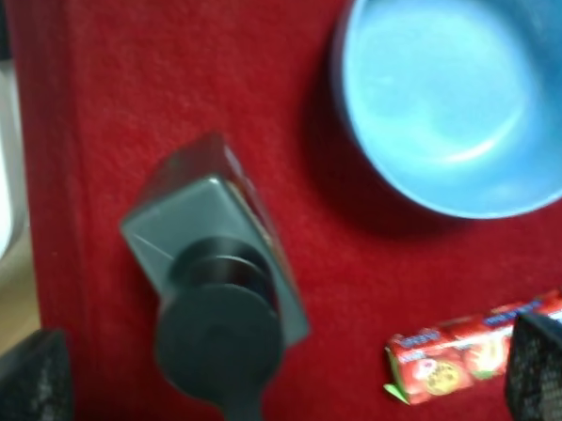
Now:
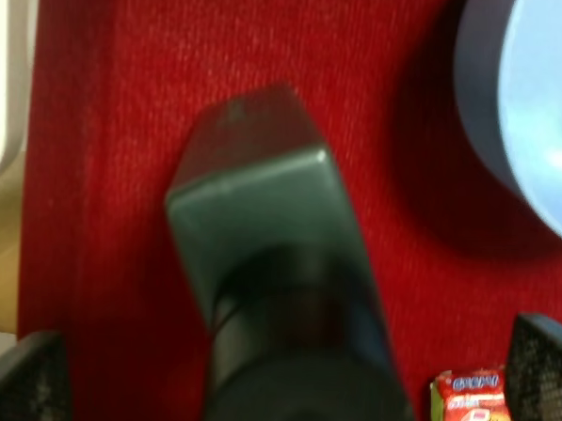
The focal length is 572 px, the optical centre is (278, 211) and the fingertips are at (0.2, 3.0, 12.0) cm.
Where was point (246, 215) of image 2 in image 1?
[174, 226]
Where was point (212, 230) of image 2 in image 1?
[154, 240]
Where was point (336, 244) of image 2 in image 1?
[239, 234]
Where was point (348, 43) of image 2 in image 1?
[257, 95]
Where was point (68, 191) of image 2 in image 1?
[66, 243]
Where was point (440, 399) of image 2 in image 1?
[394, 358]
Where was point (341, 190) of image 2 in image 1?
[233, 199]
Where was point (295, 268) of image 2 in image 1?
[214, 251]
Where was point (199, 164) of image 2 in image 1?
[142, 200]
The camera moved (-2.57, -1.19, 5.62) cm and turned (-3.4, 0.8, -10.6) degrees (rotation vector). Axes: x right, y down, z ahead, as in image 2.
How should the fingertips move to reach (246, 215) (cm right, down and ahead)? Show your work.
In image 1: (174, 226)
Lens distortion: small
Corrected for the turn = (174, 226) rotated by (3.4, -0.8, 10.6) degrees = (168, 172)
Disparity in x = 168 - 246 = -78 px
Pixels from centre = 168 - 278 = -110 px
Depth = (focal length * move right - pixels from centre * move ahead) / disparity = (572 * (-2.57) - (-110) * 5.62) / (-78) = (-1470.04 - (-618.2)) / (-78) = -851.84 / (-78) = 10.9 cm
Right of the camera = (x - centre x) * depth / focal length = (246 - 278) * 10.9 / 572 = -0.6 cm
Down from the camera = (y - centre y) * depth / focal length = (215 - 211) * 10.9 / 572 = 0.1 cm
Offset = (right, down, depth) - fingertips = (-0.6, 0.1, 10.9) - (0.2, 3.0, 12.0) = (-0.8, -2.9, -1.1) cm
Between the fingers? no
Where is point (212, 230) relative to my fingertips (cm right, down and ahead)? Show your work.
In image 1: (154, 240)
Lens distortion: small
Corrected for the turn = (154, 240) rotated by (3.4, -0.8, 10.6) degrees = (146, 182)
Disparity in x = 146 - 212 = -66 px
Pixels from centre = 146 - 278 = -132 px
Depth = (focal length * move right - pixels from centre * move ahead) / disparity = (572 * (-2.57) - (-132) * 5.62) / (-66) = (-1470.04 - (-741.84)) / (-66) = -728.2 / (-66) = 11.0 cm
Right of the camera = (x - centre x) * depth / focal length = (212 - 278) * 11.0 / 572 = -1.3 cm
Down from the camera = (y - centre y) * depth / focal length = (230 - 211) * 11.0 / 572 = 0.4 cm
Offset = (right, down, depth) - fingertips = (-1.3, 0.4, 11.0) - (0.2, 3.0, 12.0) = (-1.5, -2.6, -1.0) cm
Between the fingers? no
